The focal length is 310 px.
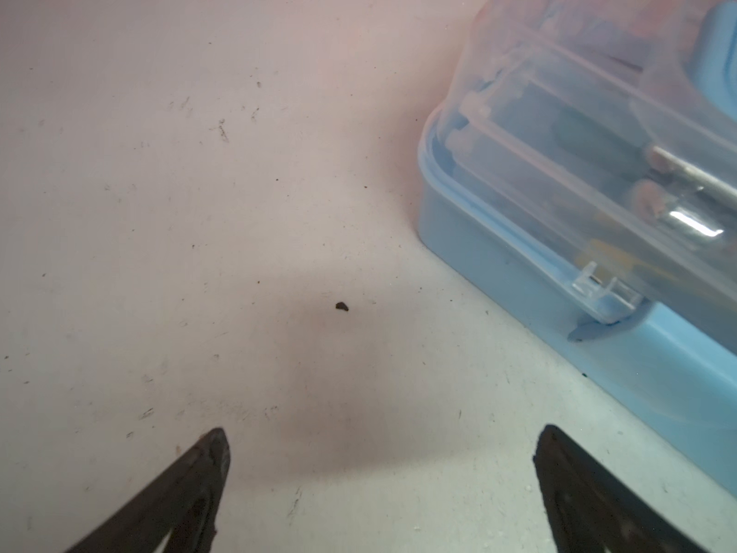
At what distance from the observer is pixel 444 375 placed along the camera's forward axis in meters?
0.18

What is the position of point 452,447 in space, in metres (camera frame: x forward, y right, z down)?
(0.167, 0.046, 0.087)

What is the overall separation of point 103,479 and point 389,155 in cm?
24.6

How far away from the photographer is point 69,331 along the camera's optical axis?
0.19 m

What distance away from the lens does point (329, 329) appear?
0.19m

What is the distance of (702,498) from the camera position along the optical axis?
0.16m

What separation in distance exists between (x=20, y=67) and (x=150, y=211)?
0.625ft

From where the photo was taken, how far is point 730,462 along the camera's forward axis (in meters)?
0.14

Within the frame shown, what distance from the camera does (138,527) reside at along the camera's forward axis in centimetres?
6.7

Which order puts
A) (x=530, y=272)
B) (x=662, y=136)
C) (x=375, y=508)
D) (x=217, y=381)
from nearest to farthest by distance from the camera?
(x=662, y=136), (x=530, y=272), (x=375, y=508), (x=217, y=381)

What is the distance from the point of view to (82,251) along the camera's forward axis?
0.21 m

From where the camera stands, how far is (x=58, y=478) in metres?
0.17

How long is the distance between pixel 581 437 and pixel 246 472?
18.2 cm

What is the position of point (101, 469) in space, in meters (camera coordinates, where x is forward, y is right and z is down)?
(0.168, -0.139, 0.094)

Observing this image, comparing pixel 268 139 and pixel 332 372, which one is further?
pixel 268 139

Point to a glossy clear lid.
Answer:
(605,192)

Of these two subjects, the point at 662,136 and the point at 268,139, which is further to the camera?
the point at 268,139

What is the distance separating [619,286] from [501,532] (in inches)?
5.03
